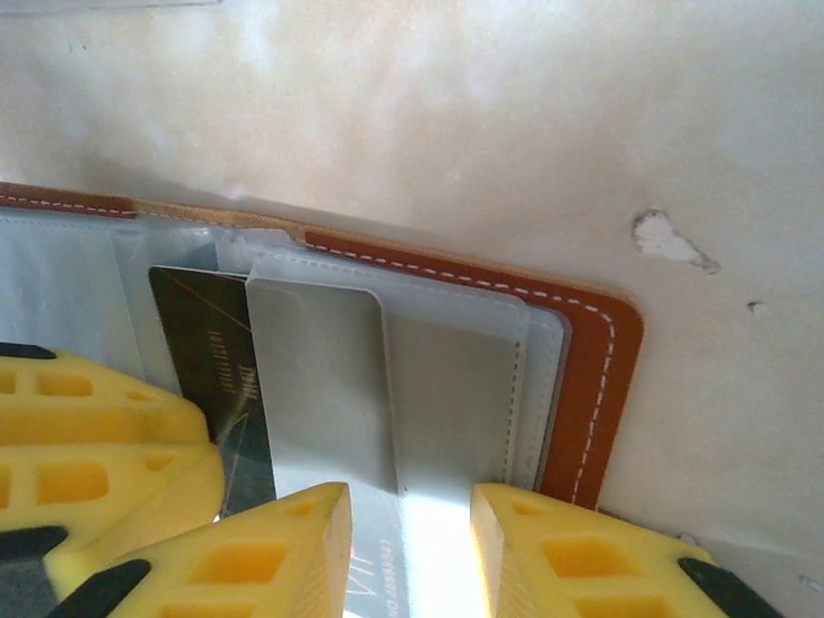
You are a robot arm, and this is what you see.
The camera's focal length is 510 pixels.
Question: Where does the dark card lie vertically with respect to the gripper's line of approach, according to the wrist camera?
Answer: 3.0 centimeters up

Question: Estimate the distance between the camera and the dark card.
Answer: About 10.0 centimeters

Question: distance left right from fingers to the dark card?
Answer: 4.2 centimeters left

